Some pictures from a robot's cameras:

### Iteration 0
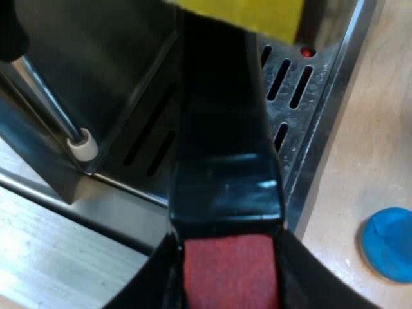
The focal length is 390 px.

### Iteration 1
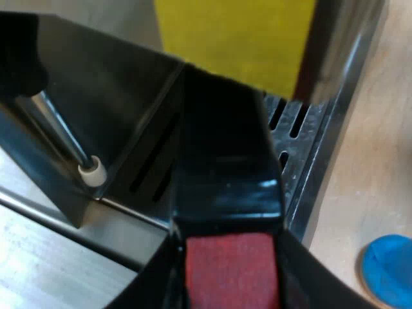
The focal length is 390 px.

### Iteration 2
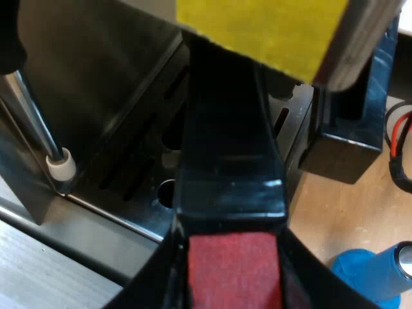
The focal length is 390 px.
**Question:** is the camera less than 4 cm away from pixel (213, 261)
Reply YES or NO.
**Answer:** NO

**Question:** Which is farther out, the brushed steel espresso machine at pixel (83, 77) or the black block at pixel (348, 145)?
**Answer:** the brushed steel espresso machine

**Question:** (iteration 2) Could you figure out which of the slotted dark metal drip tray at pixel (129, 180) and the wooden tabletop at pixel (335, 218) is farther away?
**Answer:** the wooden tabletop

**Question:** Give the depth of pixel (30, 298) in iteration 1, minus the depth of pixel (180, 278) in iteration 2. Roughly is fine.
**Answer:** 13 cm

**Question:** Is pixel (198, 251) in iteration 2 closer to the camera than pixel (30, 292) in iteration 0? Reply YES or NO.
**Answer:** YES

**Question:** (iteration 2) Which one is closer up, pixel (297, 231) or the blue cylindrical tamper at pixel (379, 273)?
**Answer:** the blue cylindrical tamper at pixel (379, 273)

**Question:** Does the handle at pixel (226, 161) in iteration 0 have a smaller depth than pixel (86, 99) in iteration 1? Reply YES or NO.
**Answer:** YES

